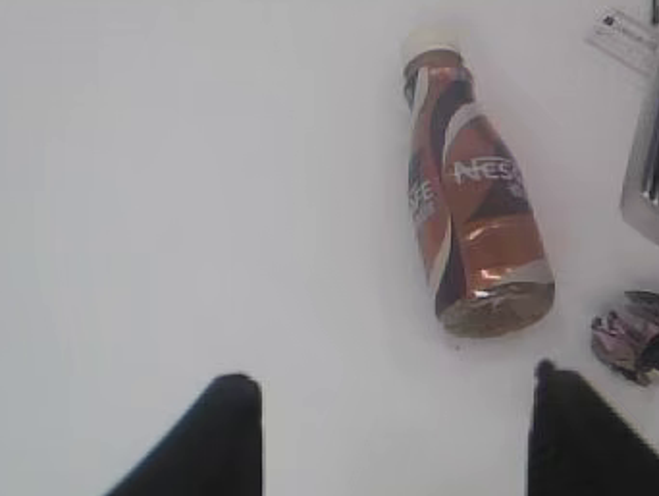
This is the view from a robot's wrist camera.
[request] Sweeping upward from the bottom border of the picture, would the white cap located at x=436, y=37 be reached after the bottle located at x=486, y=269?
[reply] Yes
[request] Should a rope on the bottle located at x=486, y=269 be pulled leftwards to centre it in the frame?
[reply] Yes
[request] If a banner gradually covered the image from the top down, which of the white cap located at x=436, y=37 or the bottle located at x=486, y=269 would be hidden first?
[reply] The white cap
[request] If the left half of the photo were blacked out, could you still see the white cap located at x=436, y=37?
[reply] Yes
